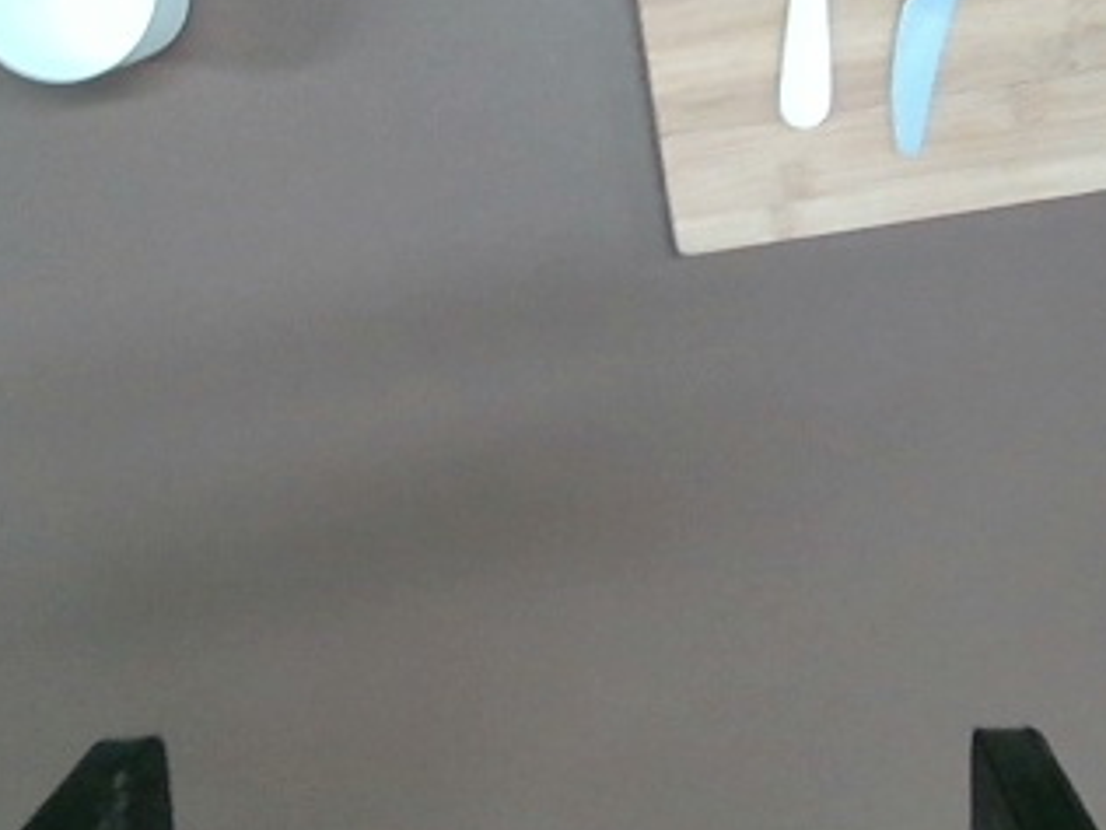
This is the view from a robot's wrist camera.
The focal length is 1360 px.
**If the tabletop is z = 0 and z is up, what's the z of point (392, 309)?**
0.0 centimetres.

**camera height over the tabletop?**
61.8 centimetres.

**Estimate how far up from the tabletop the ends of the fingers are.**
46.2 centimetres.

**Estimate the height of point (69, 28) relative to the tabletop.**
7.9 centimetres.

